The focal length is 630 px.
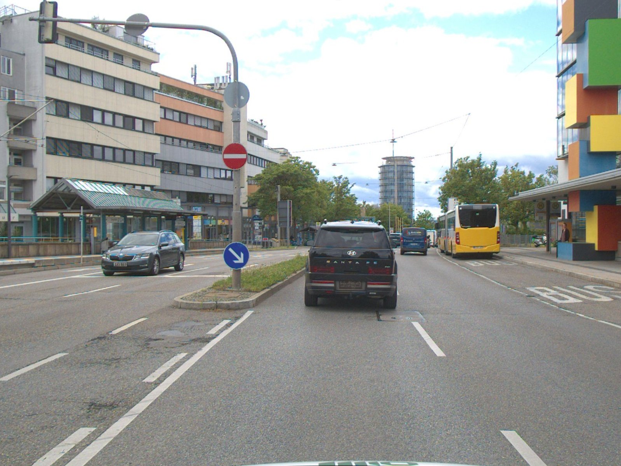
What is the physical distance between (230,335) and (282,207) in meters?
66.1

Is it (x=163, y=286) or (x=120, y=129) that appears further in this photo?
(x=120, y=129)

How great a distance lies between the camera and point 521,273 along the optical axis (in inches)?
910

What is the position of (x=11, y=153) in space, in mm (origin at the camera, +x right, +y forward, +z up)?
(-29563, 63216, 7494)

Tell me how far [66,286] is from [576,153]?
23.8m

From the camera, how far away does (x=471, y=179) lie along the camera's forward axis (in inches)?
2143

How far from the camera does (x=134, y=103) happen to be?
75143mm

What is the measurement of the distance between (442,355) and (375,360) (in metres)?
0.94

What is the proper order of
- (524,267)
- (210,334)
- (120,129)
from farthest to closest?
(120,129)
(524,267)
(210,334)

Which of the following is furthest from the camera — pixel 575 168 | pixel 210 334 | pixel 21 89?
pixel 21 89

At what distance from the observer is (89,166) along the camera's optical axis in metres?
68.9

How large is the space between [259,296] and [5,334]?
5515 millimetres

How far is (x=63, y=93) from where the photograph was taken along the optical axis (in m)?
65.8

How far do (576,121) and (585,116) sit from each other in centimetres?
49

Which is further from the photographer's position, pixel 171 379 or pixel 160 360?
pixel 160 360

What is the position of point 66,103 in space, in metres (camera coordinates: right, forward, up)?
(-25.41, 66.51, 12.84)

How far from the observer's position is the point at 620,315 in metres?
12.0

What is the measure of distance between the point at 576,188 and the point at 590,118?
3.16 m

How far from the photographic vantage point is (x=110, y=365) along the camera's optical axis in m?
7.34

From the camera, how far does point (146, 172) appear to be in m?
76.9

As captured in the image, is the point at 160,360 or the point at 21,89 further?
the point at 21,89

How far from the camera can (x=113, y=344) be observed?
8.64m

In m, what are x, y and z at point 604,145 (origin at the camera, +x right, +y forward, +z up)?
(13.72, 28.70, 3.90)
